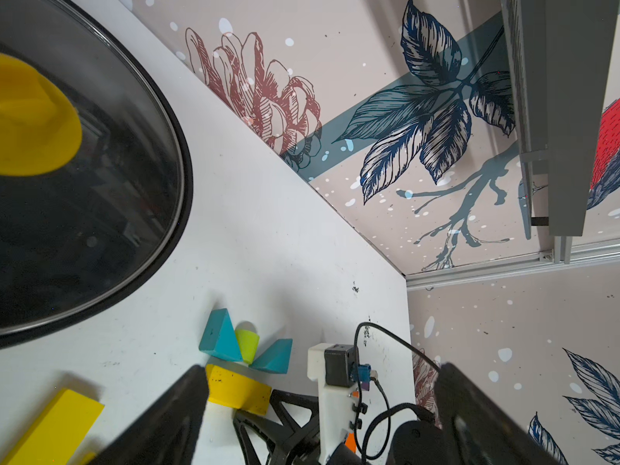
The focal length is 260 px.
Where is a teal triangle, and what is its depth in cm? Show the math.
Position in the image: (217, 344)
Edges: (199, 344), (234, 333)
Span in pixels = √((234 − 199)² + (344 − 333)²) = 37 px
True span ≈ 3.7 cm
Depth = focal length × true span / span in pixels = 260 × 3.7 / 37 = 26.0 cm
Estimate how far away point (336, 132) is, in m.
0.471
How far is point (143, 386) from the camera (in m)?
0.233
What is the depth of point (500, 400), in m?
0.650
